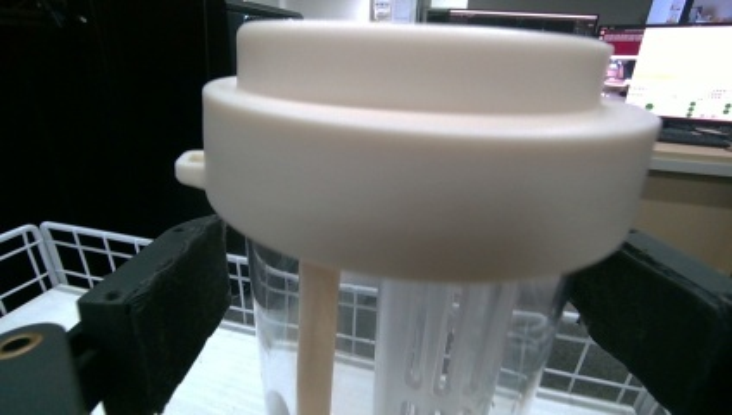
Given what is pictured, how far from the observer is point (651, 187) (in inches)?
52.94

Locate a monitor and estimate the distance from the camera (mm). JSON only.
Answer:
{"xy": [682, 78], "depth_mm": 1476}

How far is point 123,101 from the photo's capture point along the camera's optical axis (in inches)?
45.72

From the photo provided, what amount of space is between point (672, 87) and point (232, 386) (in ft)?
6.339

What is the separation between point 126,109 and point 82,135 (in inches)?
6.09

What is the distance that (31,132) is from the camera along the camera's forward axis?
41.75 inches

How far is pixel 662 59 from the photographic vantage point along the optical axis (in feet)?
4.887

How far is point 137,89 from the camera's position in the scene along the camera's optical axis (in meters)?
1.203

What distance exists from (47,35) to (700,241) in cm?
222.0

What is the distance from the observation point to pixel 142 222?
4.312 feet

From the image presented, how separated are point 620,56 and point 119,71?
187.4cm

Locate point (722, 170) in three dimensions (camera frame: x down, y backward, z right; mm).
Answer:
(-124, -1255, 1201)

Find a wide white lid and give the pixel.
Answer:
(423, 140)

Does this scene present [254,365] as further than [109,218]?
No

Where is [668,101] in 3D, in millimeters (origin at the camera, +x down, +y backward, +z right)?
(-432, -1519, 1239)

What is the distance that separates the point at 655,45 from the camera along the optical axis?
1.488 metres

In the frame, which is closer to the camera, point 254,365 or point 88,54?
point 254,365

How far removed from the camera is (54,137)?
43.81 inches
